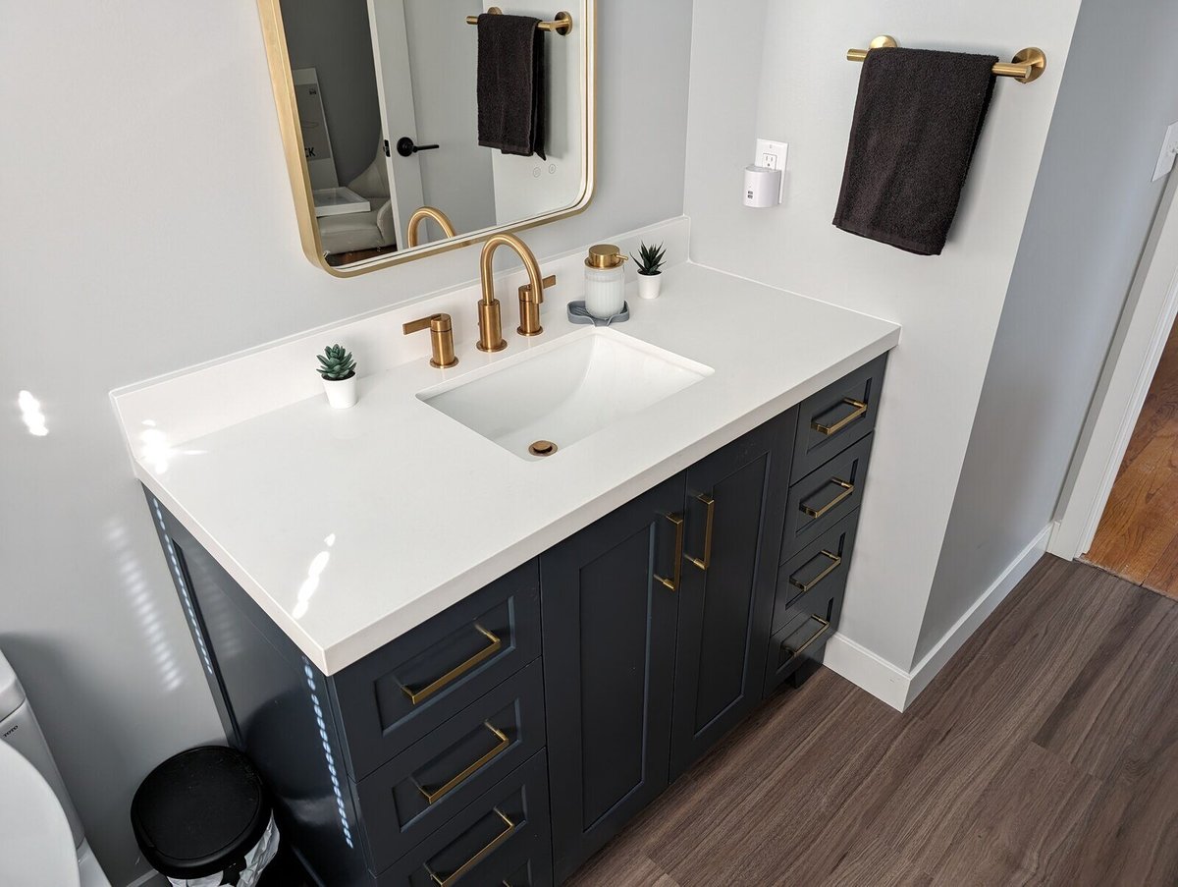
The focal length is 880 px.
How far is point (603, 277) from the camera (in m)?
1.719
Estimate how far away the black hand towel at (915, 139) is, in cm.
148.4
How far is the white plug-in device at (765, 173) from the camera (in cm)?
178.3
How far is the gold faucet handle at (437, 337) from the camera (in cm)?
156.8
